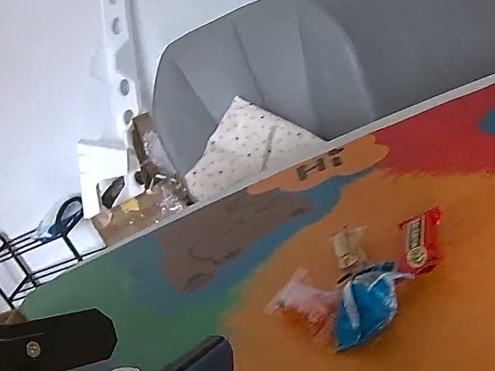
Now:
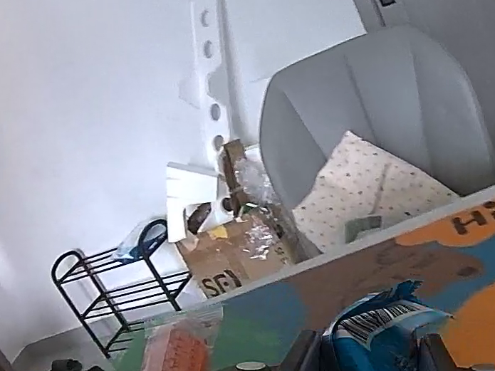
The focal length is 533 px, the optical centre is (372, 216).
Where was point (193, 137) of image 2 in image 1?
[104, 113]
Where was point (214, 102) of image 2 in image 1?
[122, 78]
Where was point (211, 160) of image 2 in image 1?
[121, 134]
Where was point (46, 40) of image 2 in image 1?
out of view
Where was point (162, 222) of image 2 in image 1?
[78, 199]
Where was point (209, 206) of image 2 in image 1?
[122, 181]
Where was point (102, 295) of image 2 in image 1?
[27, 277]
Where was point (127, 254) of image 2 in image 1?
[46, 233]
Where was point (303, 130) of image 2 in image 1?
[195, 98]
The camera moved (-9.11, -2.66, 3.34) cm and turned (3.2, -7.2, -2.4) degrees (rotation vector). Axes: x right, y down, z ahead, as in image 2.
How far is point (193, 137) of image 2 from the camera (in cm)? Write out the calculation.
Match in image 1: (104, 113)
Lens distortion: too large to triangulate
Depth by eye ~ 201.1 cm
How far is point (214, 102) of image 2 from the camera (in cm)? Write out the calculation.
Match in image 1: (122, 78)
Lens distortion: too large to triangulate
Depth by eye ~ 187.1 cm
